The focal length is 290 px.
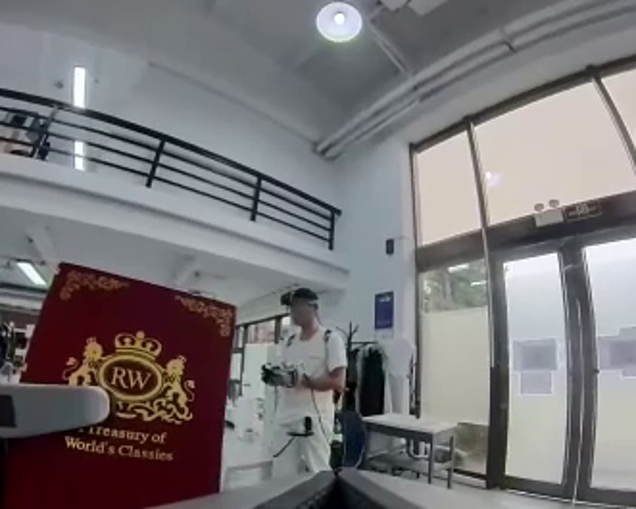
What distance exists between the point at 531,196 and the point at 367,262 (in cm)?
210.5

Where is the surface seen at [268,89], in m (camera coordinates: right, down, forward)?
(-0.777, -2.579, 4.421)

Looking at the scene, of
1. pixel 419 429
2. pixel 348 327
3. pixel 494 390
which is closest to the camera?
pixel 419 429

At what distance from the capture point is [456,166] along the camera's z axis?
360.5 cm

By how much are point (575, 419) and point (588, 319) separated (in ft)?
2.949

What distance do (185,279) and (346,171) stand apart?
9.978 feet

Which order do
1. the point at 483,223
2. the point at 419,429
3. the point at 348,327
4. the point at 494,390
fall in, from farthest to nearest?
the point at 348,327, the point at 483,223, the point at 494,390, the point at 419,429

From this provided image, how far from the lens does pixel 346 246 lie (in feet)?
14.000

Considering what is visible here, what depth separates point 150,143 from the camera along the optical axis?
3.205 m

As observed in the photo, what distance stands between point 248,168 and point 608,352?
14.300 ft

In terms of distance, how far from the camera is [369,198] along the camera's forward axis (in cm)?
420.6

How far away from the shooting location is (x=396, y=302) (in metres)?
3.287

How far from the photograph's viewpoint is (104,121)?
2882 millimetres

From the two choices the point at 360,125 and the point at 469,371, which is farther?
the point at 360,125

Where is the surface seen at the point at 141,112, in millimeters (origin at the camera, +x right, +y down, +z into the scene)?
(-2114, -1805, 3257)

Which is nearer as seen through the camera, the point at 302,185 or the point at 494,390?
the point at 494,390

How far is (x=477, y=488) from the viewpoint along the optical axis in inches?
76.08

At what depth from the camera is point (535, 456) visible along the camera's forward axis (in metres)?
1.792

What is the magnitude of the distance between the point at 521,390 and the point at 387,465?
1495 mm

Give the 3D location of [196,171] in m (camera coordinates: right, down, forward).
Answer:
(-1.437, -1.025, 3.448)

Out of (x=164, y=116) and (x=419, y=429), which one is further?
(x=164, y=116)

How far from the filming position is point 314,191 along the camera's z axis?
4.553 meters

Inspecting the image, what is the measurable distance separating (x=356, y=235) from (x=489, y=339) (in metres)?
2.279
